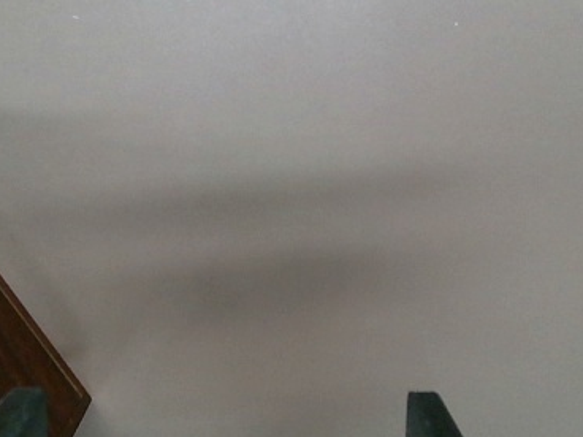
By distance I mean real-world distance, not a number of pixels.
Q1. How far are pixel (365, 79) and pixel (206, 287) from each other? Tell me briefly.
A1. Looks like 24.8 cm.

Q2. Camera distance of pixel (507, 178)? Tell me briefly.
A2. 58.0 cm, roughly.

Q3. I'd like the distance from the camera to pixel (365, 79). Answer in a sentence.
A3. I'd estimate 54.7 cm.

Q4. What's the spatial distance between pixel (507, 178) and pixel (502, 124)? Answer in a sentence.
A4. The distance is about 5.1 cm.

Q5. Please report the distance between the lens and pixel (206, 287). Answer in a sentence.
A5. The depth is 60.2 cm.

